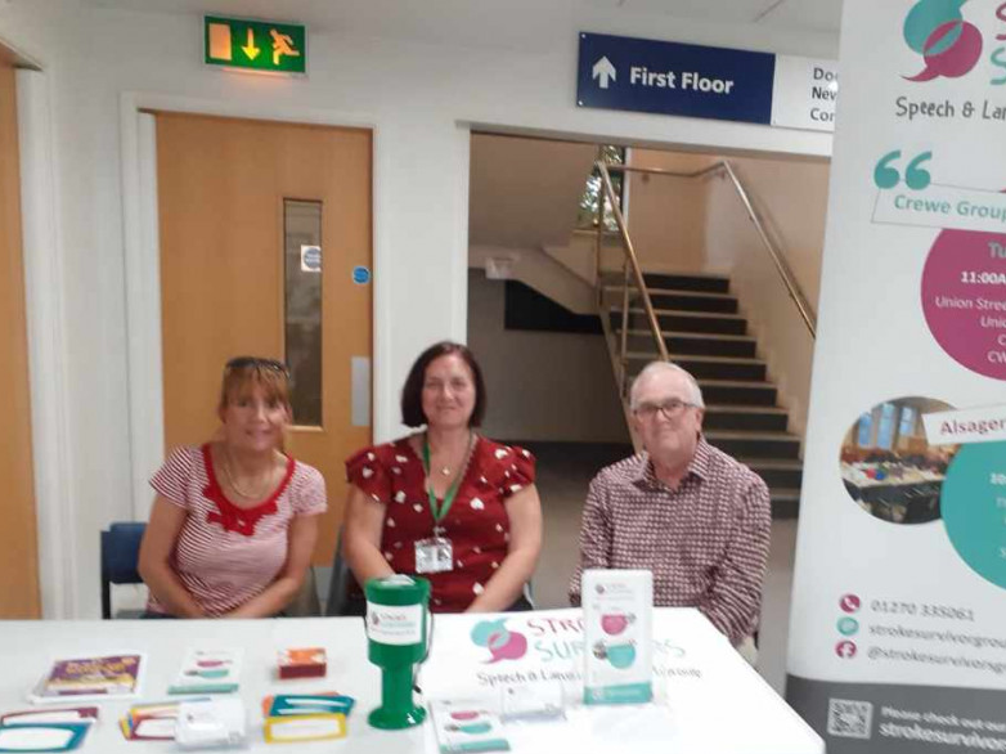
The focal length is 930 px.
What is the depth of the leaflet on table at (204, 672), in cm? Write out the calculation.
Opposite edges: (169, 686), (239, 686)
Actual size ≈ 12.2 cm
Size in pixels = 239 − 169 = 70 px
Depth = focal length × actual size ÷ size in pixels = 930 × 12.2 ÷ 70 = 162.1 cm
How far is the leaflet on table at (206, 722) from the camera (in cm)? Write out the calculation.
Opposite edges: (174, 725), (248, 725)
Actual size ≈ 10.9 cm
Size in pixels = 248 − 174 = 74 px
Depth = focal length × actual size ÷ size in pixels = 930 × 10.9 ÷ 74 = 137.0 cm
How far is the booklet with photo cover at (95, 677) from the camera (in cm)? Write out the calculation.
Opposite edges: (37, 684), (141, 676)
Actual size ≈ 17.4 cm
Size in pixels = √((141 − 37)² + (684 − 676)²) = 104 px
Depth = focal length × actual size ÷ size in pixels = 930 × 17.4 ÷ 104 = 155.6 cm
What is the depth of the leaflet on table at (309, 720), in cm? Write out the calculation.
Opposite edges: (263, 711), (352, 710)
Actual size ≈ 14.0 cm
Size in pixels = √((352 − 263)² + (711 − 710)²) = 89 px
Depth = focal length × actual size ÷ size in pixels = 930 × 14.0 ÷ 89 = 146.3 cm
